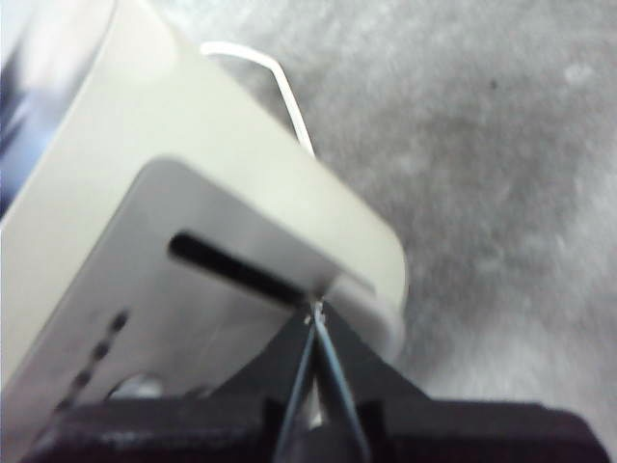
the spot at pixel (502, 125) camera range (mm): 225
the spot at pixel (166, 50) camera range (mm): 100
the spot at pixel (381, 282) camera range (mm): 172
